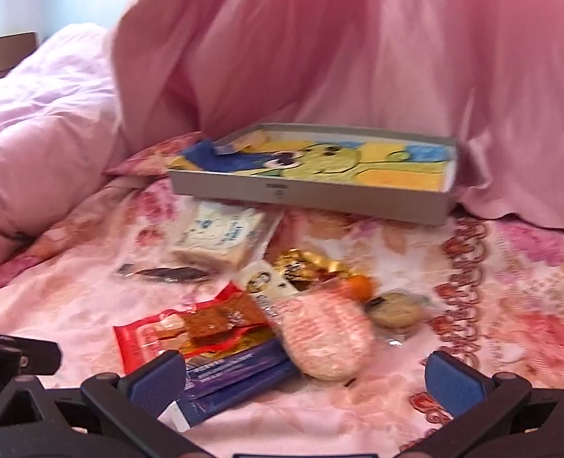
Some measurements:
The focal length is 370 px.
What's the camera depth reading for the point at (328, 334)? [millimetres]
Approximately 275 mm.
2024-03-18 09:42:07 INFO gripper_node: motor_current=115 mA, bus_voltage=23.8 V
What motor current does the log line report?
The log line reports a motor current of 115 mA.
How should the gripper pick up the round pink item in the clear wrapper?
Close gently around its sides with light force, since it may crumble or get crushed if squeezed hard.
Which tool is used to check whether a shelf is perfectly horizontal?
A spirit level
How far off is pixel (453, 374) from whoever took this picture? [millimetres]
Approximately 107 mm.
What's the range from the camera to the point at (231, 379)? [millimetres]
Approximately 255 mm.
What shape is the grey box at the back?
It is a shallow rectangle with low sides.
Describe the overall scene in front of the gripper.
Several wrapped items that look like snacks are piled on a pink floral bedspread, between the two jaws of a gripper. Behind them sits a shallow grey box with a colorful cartoon-like picture inside. Pink fabric hangs at the back, and more pink bedding is bunched up on the left.
